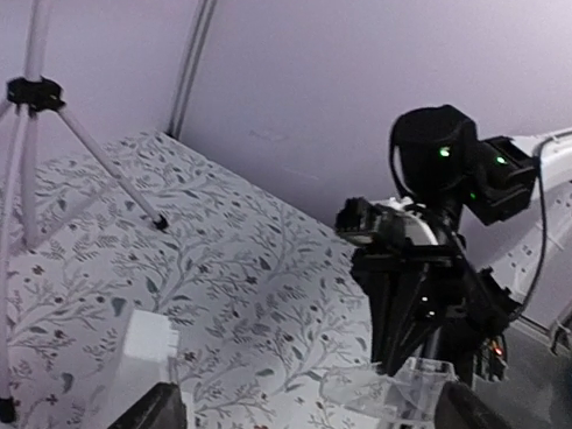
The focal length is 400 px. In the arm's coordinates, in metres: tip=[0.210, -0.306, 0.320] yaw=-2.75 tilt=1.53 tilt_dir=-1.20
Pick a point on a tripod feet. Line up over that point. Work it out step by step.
Tripod feet: at (5, 406)
Spot straight below the gripper: below the image
Gap right in the image ≈ -0.194 m
Gap up in the image ≈ 0.086 m
Image right, in the arm's axes = (cos(yaw), sin(yaw)) = (cos(-2.75), sin(-2.75)) = (-0.924, -0.382)
Image up, in the arm's axes = (-sin(yaw), cos(yaw)) = (0.382, -0.924)
Move = gap right × image right + gap up × image up = -0.194 × (-0.924, -0.382) + 0.086 × (0.382, -0.924) = (0.212, -0.005) m
Target = tip + move = (0.210, -0.306) + (0.212, -0.005) = (0.422, -0.311) m
Length of the move = √(0.212² + (-0.005)²) = 0.212 m
Already lined up (within 0.02 m)? 0.212 ≥ 0.02, so no
